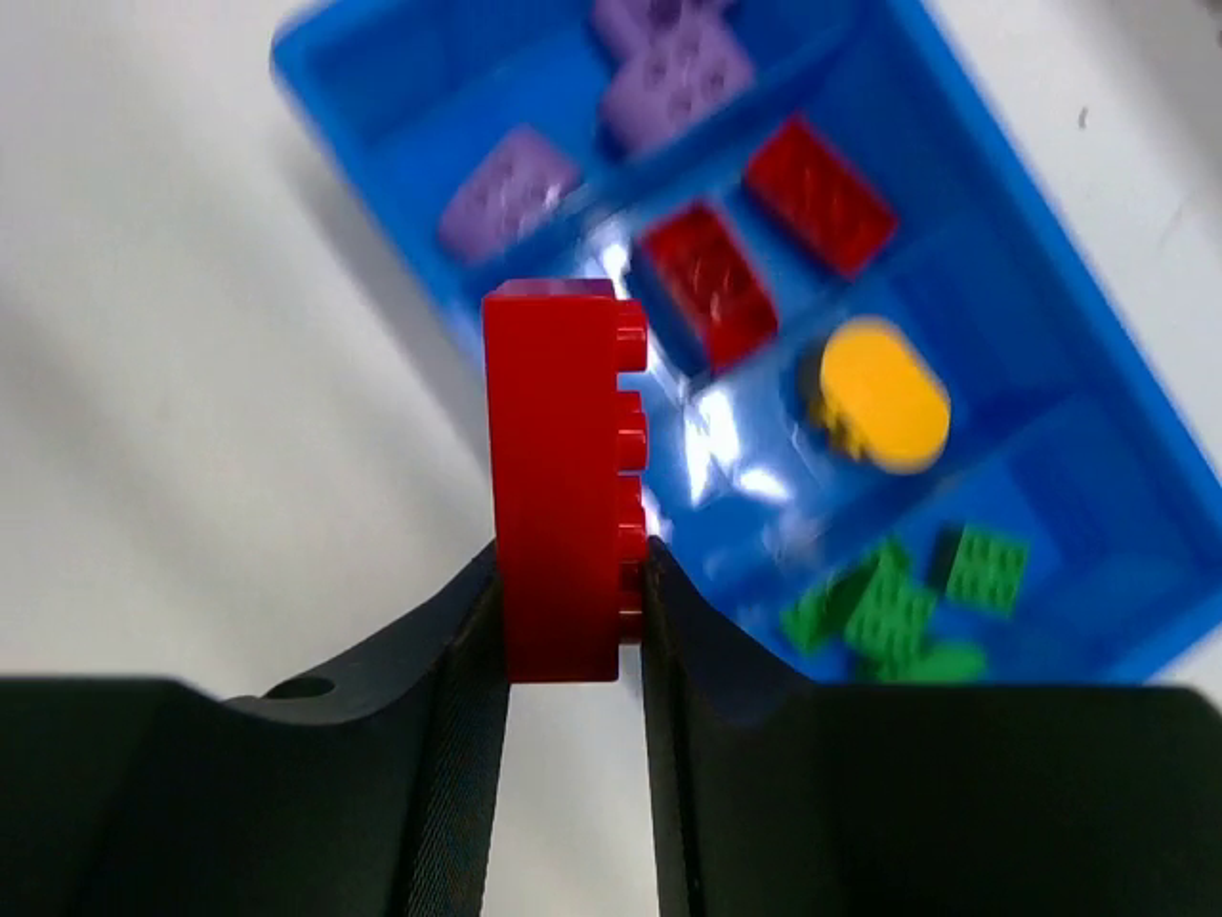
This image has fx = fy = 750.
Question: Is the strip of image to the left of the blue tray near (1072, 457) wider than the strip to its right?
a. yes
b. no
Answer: a.

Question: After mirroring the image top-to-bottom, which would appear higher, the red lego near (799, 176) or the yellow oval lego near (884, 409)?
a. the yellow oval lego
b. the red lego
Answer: a.

